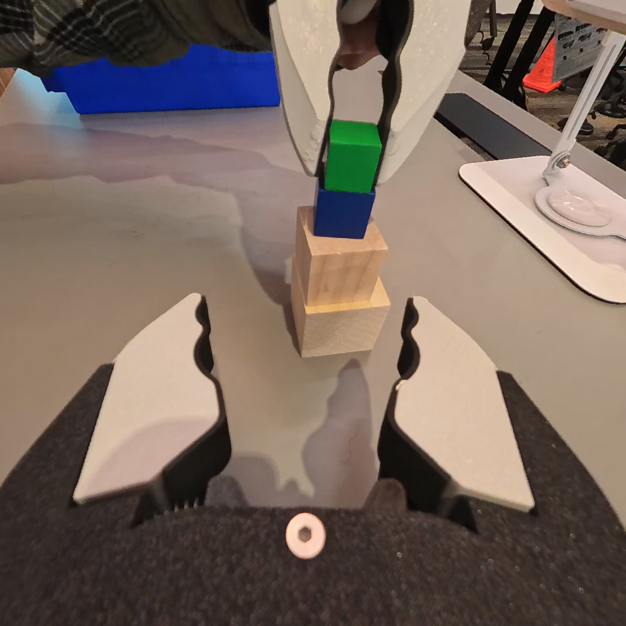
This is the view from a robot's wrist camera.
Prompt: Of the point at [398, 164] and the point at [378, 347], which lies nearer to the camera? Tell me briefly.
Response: The point at [398, 164].

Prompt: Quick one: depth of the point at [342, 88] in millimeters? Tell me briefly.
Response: 529 mm.

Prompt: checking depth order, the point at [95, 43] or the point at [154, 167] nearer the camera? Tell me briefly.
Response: It looks like the point at [95, 43] is nearer.

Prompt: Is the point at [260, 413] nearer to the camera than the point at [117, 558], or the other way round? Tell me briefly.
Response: Looks like the point at [117, 558].

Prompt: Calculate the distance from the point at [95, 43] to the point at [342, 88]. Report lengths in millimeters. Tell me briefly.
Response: It comes to 413 mm.

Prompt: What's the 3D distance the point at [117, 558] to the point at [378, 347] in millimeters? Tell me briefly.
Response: About 195 mm.

